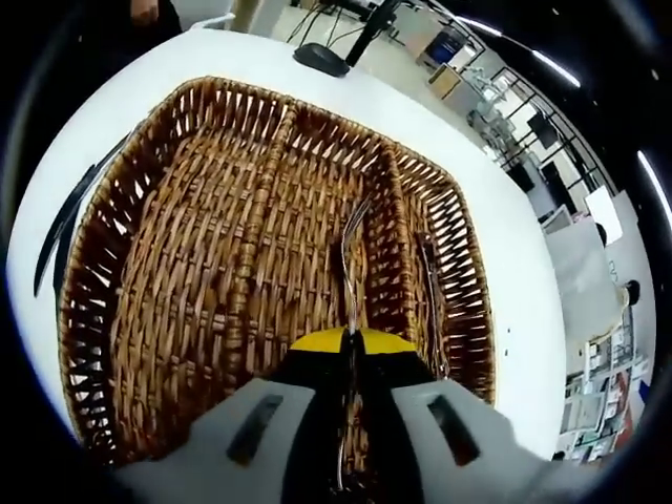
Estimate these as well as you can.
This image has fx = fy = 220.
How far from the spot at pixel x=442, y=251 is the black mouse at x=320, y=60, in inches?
13.2 inches

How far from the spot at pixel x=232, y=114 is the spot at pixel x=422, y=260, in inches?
7.9 inches

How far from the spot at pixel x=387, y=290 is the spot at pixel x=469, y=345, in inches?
3.6 inches

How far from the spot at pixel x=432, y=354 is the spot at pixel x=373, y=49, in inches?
212.5 inches

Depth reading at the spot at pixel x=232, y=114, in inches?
5.5 inches

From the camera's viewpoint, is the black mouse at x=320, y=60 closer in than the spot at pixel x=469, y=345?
No

